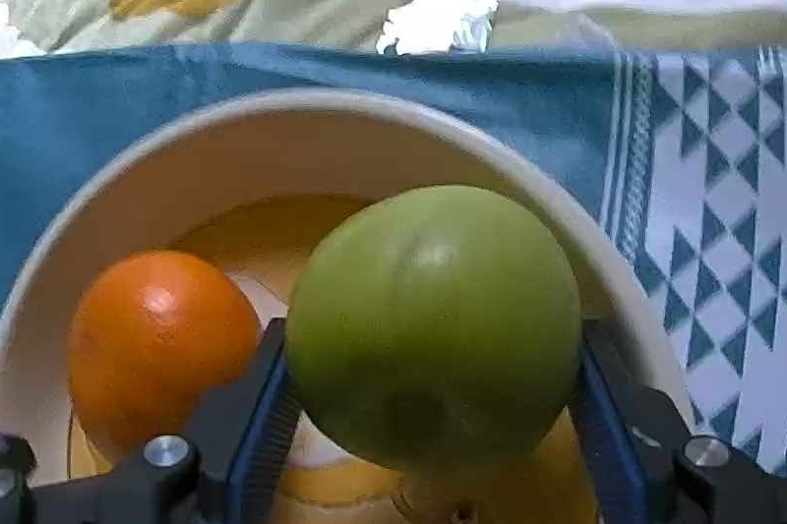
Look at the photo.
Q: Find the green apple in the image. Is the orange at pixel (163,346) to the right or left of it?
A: Left
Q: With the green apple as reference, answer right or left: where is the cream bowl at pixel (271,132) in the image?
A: Left
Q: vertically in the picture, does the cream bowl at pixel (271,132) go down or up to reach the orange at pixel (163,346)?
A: Down
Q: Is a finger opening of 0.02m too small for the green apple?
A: Yes
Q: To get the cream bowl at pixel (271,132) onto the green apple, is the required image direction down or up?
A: Down
